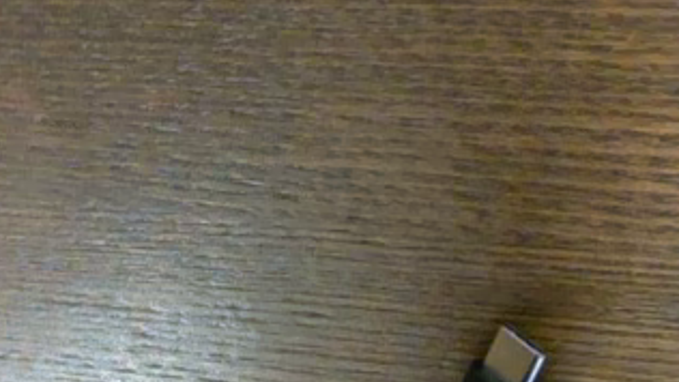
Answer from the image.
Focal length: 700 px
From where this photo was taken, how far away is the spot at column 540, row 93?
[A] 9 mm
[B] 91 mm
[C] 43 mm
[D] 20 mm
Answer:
B
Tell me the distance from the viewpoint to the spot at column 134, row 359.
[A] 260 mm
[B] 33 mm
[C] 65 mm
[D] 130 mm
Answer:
D
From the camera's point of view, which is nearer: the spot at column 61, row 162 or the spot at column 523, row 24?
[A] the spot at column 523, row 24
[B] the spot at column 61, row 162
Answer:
A
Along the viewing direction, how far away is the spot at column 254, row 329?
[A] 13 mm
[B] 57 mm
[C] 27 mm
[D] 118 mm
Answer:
D
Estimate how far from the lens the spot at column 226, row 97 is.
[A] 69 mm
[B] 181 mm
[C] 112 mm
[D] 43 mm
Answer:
C
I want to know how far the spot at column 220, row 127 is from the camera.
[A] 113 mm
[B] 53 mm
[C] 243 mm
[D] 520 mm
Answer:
A
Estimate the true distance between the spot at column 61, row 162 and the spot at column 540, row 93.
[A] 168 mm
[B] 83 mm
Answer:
B
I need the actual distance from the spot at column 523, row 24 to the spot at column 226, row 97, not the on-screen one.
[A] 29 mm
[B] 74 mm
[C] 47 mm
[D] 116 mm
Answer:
C
